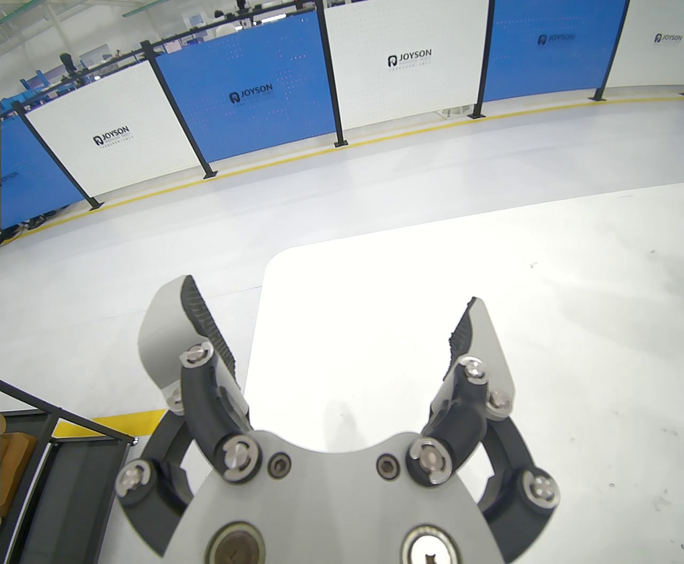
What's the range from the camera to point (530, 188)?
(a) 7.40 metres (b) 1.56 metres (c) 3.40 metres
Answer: (b)
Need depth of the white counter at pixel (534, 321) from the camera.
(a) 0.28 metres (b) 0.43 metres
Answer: (a)
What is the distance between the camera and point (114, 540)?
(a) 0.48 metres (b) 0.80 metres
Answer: (b)
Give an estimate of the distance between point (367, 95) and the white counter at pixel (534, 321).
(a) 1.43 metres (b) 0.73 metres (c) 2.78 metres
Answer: (c)
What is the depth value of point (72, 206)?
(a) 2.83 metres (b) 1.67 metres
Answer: (a)
